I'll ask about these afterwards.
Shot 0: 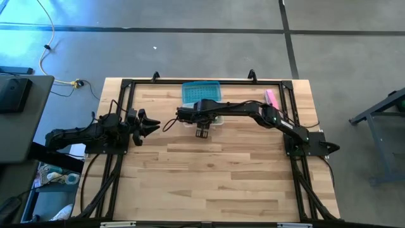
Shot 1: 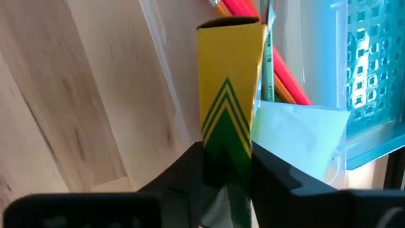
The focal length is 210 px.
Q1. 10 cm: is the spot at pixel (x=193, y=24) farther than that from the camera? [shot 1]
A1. Yep

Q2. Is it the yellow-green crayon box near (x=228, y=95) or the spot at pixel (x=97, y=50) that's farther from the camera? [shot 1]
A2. The spot at pixel (x=97, y=50)

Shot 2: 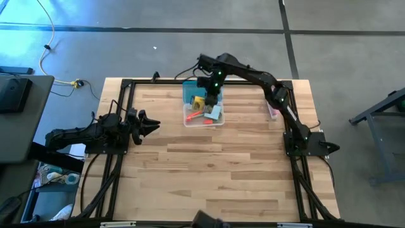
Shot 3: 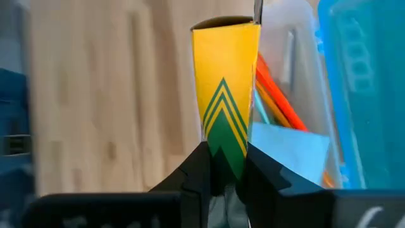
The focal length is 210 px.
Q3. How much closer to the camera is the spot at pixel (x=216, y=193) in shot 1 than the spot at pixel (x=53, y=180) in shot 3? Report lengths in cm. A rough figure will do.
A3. 34 cm

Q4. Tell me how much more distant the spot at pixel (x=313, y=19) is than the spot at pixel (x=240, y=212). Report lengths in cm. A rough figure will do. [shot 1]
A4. Roughly 9 cm

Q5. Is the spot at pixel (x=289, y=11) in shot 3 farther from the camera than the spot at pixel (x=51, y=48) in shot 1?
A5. Yep

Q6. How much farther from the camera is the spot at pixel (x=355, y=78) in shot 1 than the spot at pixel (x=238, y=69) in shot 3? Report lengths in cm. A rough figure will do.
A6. 14 cm

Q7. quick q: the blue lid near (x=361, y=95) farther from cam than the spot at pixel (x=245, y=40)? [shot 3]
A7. Yep

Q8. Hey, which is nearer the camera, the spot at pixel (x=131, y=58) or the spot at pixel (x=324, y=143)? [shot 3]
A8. The spot at pixel (x=324, y=143)

